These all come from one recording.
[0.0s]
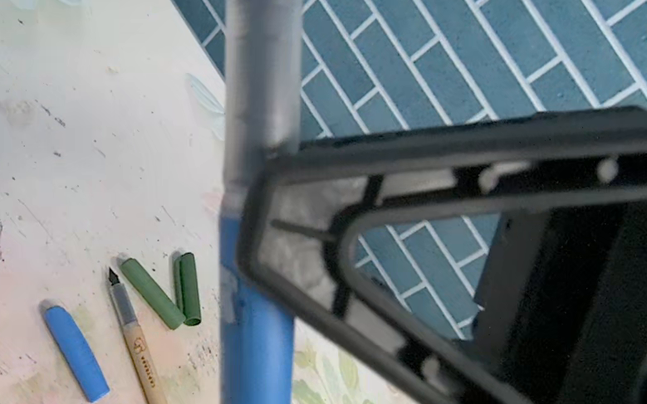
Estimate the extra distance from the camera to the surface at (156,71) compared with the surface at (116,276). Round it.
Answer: 18 cm.
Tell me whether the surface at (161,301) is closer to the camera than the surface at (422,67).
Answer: Yes.
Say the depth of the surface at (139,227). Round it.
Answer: 41 cm.
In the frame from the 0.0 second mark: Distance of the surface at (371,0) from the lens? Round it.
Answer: 64 cm.
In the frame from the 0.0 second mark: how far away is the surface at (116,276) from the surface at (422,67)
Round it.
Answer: 41 cm.
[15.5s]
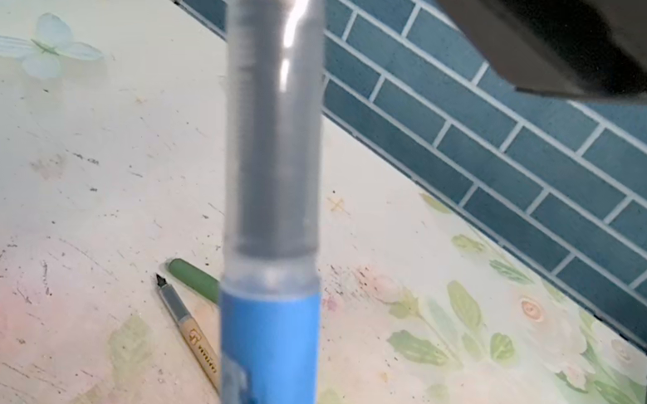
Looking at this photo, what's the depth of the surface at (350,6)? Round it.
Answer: 64 cm.
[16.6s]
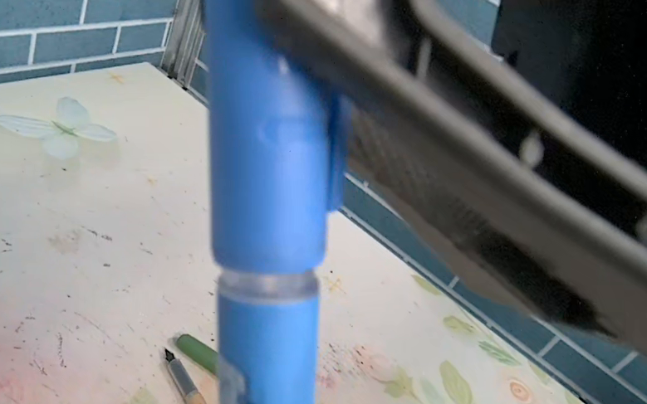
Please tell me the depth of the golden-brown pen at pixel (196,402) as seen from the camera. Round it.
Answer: 37 cm.
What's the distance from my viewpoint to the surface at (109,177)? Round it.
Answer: 51 cm.
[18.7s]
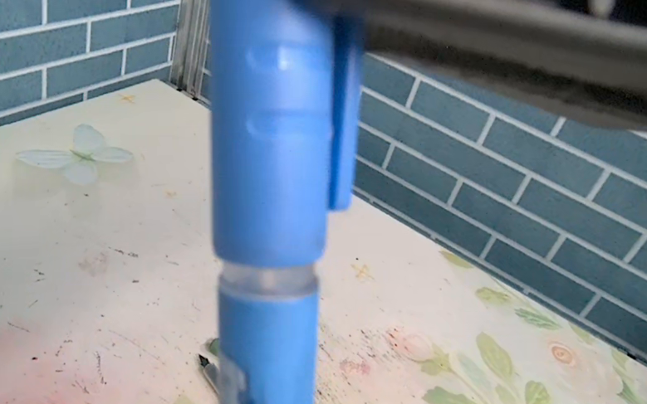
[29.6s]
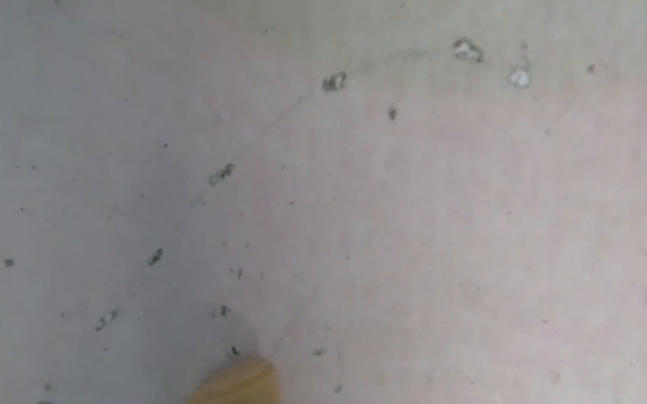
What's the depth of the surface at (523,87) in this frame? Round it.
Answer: 9 cm.
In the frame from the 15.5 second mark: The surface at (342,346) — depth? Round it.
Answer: 40 cm.
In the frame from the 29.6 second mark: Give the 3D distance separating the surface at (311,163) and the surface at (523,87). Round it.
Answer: 3 cm.
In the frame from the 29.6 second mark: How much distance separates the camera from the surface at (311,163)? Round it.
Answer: 9 cm.
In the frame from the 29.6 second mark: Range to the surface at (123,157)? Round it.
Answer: 9 cm.
